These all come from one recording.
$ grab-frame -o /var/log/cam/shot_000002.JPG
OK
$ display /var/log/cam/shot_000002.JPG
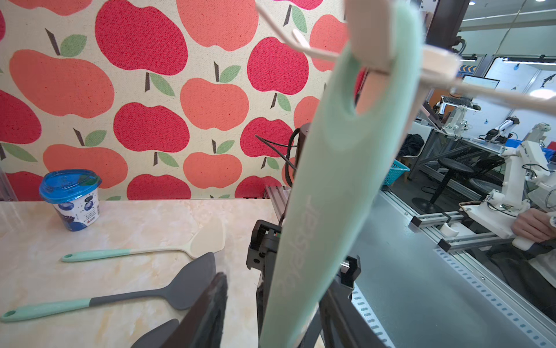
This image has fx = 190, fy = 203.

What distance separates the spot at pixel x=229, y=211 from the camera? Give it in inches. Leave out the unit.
23.3

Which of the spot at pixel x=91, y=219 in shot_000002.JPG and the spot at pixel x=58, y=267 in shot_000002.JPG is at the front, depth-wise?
spot at pixel x=58, y=267 in shot_000002.JPG

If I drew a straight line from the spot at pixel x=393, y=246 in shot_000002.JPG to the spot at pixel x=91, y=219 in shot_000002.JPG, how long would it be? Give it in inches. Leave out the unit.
32.3

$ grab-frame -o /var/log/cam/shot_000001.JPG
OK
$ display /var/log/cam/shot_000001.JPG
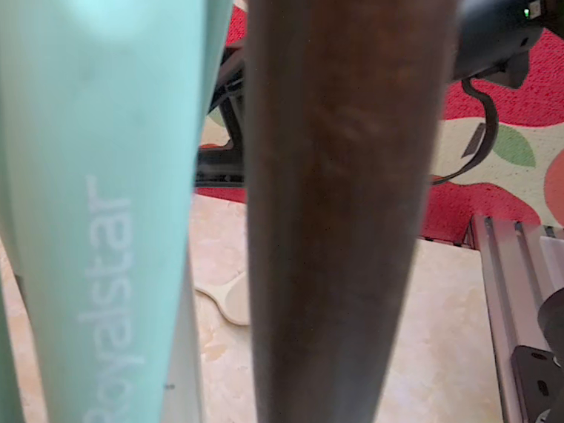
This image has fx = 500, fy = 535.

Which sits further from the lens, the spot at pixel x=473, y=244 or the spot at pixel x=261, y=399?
spot at pixel x=473, y=244

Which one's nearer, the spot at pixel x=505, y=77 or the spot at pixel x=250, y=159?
spot at pixel x=250, y=159

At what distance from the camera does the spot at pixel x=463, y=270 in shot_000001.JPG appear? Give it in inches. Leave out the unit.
25.9

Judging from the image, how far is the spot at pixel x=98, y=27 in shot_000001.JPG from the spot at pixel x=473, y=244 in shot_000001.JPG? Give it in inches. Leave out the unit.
28.3

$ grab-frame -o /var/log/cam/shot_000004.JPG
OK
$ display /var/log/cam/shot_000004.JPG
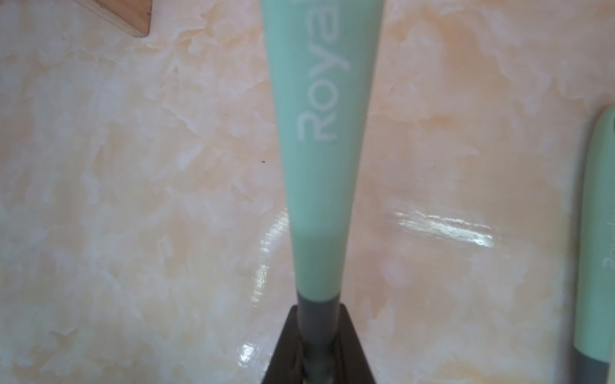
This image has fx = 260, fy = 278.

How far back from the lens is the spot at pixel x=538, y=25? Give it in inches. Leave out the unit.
5.2

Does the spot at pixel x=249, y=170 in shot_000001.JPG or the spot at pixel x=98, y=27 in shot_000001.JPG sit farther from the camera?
spot at pixel x=249, y=170 in shot_000001.JPG

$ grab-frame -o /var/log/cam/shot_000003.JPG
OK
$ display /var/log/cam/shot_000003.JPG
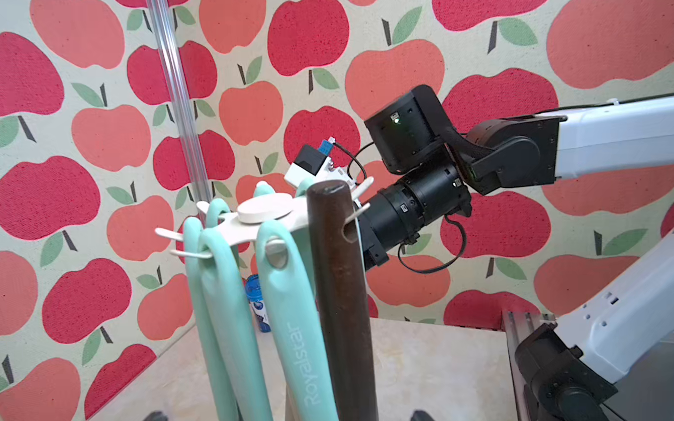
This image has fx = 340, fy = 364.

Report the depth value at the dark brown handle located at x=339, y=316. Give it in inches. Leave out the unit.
5.2

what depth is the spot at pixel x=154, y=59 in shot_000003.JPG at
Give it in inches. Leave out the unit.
31.6

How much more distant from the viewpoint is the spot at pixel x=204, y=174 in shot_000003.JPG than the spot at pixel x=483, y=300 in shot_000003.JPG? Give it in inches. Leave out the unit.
5.2

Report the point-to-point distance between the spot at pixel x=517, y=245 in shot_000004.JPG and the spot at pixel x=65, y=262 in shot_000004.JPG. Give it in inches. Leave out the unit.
12.0

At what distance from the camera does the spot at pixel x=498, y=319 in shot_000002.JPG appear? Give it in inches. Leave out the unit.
17.9

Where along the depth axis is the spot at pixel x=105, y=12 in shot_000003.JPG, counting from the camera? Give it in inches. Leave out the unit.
27.1

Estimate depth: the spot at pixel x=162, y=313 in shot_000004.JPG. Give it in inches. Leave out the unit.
7.4

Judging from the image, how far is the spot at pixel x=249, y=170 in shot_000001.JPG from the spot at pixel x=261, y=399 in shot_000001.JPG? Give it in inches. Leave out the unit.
1.4

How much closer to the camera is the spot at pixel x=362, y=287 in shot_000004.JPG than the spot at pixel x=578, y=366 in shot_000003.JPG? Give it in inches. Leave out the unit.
9.0

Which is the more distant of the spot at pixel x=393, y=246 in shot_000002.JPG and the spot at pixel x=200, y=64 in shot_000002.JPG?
spot at pixel x=393, y=246 in shot_000002.JPG

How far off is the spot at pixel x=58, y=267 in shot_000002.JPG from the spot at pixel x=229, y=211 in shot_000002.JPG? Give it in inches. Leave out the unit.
14.1

